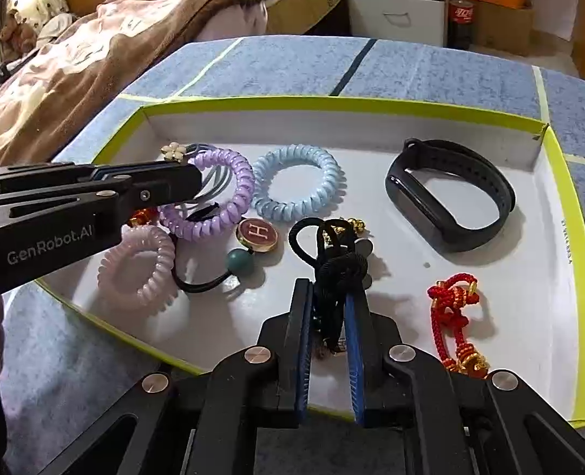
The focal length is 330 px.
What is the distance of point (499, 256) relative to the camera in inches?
5.24

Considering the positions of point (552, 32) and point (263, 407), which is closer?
point (263, 407)

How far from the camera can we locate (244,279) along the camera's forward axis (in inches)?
6.21

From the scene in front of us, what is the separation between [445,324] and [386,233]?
53 mm

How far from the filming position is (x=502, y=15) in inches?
36.88

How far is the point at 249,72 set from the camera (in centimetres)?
27.7

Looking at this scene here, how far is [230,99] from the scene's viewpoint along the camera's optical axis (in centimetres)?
19.9

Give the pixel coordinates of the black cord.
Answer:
(334, 276)

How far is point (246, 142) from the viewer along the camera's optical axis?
0.215m

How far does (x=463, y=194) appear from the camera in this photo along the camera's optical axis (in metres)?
0.156

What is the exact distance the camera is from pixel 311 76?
25.1cm

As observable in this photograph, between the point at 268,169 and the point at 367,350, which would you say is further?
the point at 268,169

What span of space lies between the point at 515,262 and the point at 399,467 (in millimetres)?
104

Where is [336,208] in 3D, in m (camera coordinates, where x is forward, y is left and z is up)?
(0.169, -0.023, 0.015)

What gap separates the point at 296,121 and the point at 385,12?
1.187 m

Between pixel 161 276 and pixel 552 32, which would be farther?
pixel 552 32

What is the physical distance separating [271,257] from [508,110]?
0.610ft

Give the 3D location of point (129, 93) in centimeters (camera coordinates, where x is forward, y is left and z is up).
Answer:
(31.7, 18.8, 15.5)
